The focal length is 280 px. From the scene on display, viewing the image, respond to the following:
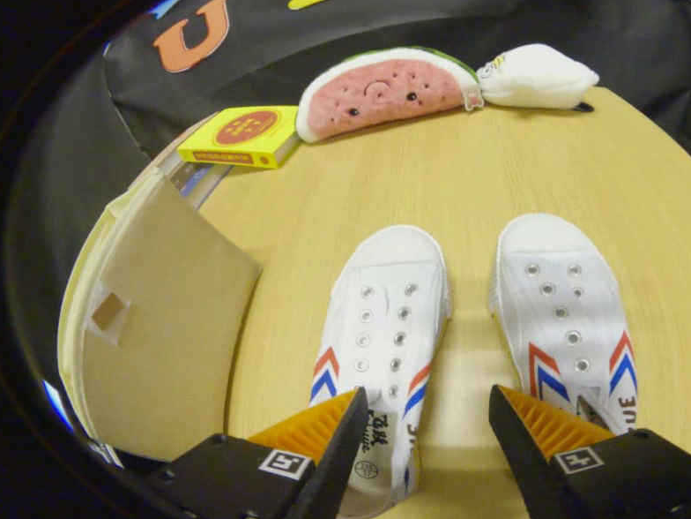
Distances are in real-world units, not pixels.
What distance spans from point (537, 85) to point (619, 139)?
0.15 m

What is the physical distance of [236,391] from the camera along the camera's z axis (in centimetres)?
23.2

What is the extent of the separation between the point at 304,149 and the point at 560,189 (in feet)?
1.35

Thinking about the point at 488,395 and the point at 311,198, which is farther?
the point at 311,198

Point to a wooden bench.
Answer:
(681, 233)

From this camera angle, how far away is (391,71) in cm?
31.7

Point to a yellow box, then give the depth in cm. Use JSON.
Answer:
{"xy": [242, 138], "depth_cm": 45.6}

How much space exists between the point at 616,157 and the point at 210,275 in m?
0.47

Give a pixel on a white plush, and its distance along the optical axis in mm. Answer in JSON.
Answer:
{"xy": [538, 76], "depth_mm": 241}

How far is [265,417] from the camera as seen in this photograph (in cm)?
20.2

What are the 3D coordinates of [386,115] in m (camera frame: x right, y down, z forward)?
(0.044, -0.246, 0.371)

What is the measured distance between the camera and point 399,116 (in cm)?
37.8

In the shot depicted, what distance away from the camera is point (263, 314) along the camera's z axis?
272 millimetres

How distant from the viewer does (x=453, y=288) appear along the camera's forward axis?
0.654 ft

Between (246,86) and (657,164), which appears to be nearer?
(657,164)

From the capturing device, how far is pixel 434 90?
1.068 feet

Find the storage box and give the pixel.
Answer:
[158, 330]

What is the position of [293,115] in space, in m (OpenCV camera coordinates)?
(-0.125, -0.312, 0.479)

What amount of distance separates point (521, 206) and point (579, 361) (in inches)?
6.73

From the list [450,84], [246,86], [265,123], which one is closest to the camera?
[450,84]

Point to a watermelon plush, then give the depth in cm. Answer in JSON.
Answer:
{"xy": [388, 92], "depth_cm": 33.8}

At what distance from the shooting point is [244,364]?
0.804ft
